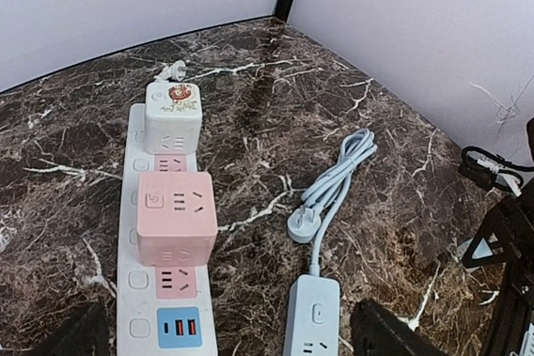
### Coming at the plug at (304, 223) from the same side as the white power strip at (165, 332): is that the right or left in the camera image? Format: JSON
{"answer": "left"}

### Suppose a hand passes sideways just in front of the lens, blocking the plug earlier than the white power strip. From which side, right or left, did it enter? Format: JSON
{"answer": "right"}

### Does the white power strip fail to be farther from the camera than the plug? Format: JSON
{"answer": "yes"}

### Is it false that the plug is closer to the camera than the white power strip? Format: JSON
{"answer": "yes"}

